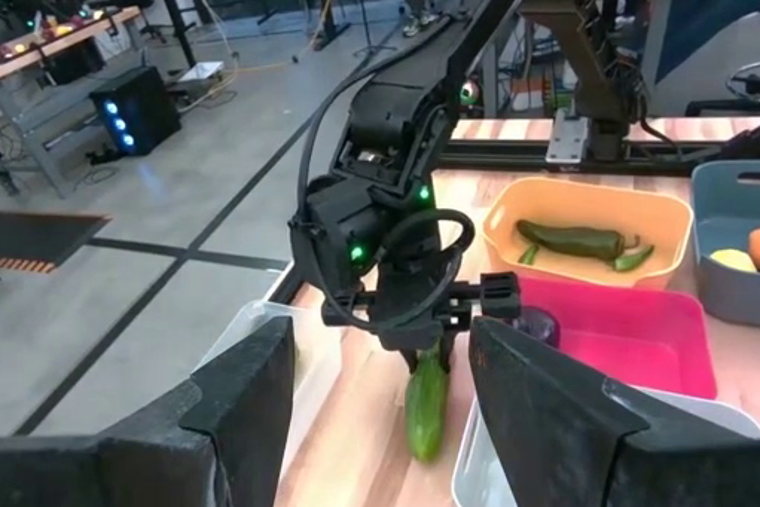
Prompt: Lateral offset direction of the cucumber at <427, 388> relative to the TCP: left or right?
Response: right

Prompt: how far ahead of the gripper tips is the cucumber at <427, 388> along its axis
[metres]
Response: 0.293

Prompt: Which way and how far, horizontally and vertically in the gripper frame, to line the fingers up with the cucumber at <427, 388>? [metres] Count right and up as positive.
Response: (0.074, -0.218)

